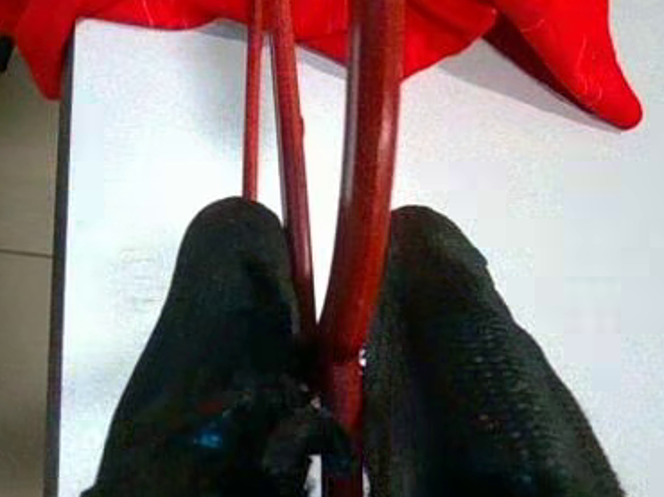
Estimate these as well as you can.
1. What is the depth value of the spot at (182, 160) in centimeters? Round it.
29 cm
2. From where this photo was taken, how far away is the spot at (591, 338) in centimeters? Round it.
38 cm
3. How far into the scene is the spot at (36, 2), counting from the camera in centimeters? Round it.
28 cm
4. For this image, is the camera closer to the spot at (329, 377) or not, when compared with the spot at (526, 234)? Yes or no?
yes
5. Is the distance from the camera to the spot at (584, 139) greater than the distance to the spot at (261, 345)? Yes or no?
yes
